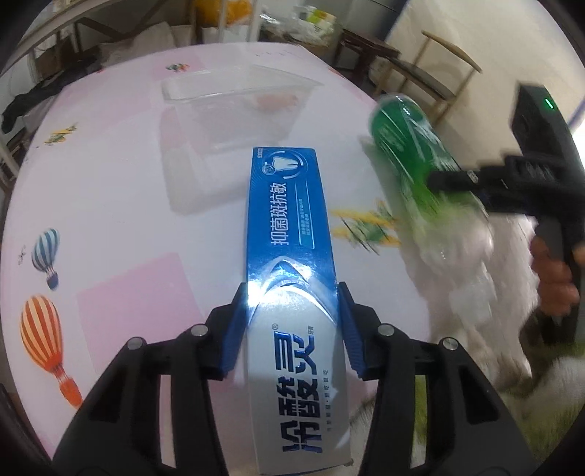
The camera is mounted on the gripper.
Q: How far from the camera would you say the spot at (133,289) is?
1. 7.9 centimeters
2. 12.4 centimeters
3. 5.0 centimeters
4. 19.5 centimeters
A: 2
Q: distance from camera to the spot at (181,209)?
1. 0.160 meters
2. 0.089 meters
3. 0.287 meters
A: 1
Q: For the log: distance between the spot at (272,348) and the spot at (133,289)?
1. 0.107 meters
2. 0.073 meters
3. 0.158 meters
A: 1
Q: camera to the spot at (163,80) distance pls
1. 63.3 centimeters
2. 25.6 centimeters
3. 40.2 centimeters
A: 2
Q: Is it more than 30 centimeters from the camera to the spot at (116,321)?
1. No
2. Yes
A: 1
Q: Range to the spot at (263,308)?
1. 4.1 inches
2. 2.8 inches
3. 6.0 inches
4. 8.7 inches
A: 1
